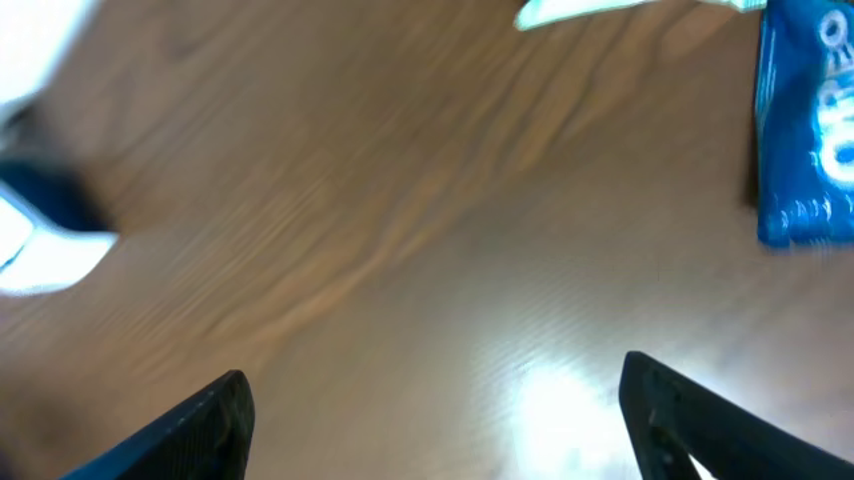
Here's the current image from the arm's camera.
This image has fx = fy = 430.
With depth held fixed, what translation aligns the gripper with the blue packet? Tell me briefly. That's 19.6 centimeters to the right and 5.6 centimeters up.
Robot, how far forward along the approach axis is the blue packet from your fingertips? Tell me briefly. 16.5 centimeters in the pointing direction.
